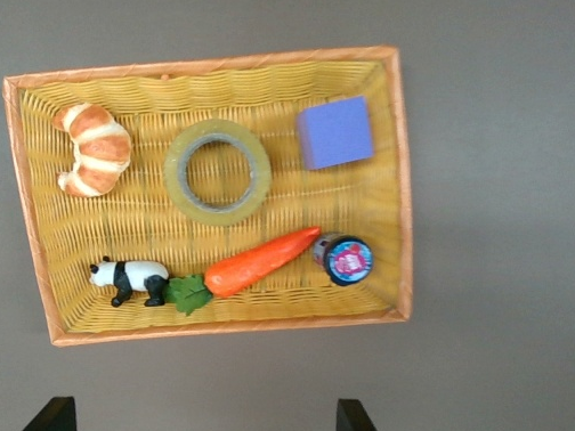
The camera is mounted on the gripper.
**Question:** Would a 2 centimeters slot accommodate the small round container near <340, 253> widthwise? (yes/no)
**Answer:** no

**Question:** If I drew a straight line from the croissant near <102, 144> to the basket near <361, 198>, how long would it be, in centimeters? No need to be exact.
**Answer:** My estimate is 29 centimeters.

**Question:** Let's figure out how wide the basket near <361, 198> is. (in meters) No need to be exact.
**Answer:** Around 0.28 meters across.

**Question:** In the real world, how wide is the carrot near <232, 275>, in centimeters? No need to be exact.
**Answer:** About 3 centimeters across.

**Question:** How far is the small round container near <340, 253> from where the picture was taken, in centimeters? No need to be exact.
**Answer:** The camera is 44 centimeters from the small round container near <340, 253>.

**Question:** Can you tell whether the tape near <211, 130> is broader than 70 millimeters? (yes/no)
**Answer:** yes

